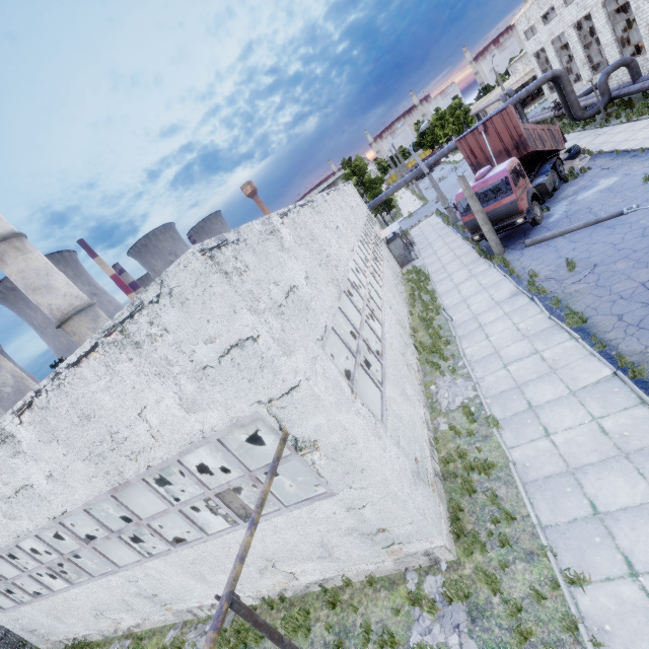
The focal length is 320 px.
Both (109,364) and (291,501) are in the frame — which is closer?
(109,364)

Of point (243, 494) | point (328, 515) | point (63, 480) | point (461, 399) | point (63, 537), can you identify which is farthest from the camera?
point (63, 537)

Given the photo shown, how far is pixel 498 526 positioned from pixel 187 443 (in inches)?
266

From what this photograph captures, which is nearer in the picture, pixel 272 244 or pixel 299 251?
pixel 272 244

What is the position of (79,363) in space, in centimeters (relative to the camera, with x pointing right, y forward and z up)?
(-463, 614, -74)

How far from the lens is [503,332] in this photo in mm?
11922

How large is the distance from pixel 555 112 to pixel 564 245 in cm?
2851

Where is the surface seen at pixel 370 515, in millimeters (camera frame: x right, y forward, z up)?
(953, 6699, -3946)

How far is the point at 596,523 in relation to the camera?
590cm

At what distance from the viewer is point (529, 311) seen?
11.9 m

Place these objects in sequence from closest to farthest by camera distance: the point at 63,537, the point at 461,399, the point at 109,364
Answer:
the point at 109,364 < the point at 461,399 < the point at 63,537

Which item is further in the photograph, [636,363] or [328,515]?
[636,363]

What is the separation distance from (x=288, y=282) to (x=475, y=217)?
14.4 metres

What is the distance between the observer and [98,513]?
17.4 metres

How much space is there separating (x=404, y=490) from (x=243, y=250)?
556 centimetres

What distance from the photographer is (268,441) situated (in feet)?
44.7

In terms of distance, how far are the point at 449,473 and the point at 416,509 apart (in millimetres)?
2663

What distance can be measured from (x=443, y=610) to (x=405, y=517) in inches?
68.7

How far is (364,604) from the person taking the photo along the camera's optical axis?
23.9ft

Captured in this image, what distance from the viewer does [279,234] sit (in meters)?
7.82

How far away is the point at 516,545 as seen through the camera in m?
6.40

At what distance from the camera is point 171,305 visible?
5250mm

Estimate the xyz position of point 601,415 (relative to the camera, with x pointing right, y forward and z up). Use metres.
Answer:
(6.31, 7.38, -2.06)
